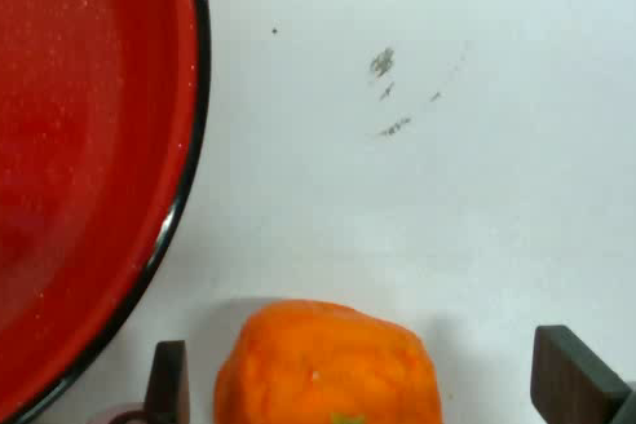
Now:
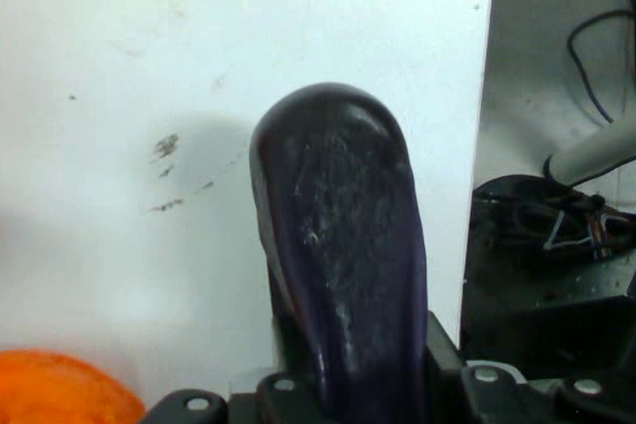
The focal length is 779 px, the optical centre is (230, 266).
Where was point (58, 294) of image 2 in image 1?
[301, 239]
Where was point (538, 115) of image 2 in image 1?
out of view
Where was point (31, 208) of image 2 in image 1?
[257, 156]
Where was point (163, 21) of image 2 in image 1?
out of view
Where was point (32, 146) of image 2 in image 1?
[245, 91]
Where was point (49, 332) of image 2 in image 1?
[301, 280]
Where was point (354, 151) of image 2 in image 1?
out of view
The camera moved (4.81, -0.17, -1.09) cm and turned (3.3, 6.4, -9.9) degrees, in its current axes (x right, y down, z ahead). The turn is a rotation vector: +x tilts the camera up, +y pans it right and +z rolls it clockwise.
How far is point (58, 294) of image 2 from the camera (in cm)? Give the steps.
Match in image 1: (301, 239)
Lens distortion: small
With the camera's turn undone = (301, 239) rotated by (-3.3, -6.4, 9.9) degrees = (214, 289)
Parallax in x = 214 - 58 = 156 px
Pixels from centre = 214 - 230 = -16 px
Depth = (focal length * move right - pixels from centre * move ahead) / parallax = (779 * 4.81 - (-16) * (-1.09)) / 156 = (3746.99 - 17.44) / 156 = 3729.55 / 156 = 23.9 cm
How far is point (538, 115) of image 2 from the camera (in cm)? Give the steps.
Match in image 1: out of view, so can't triangulate
Depth: about 82.9 cm
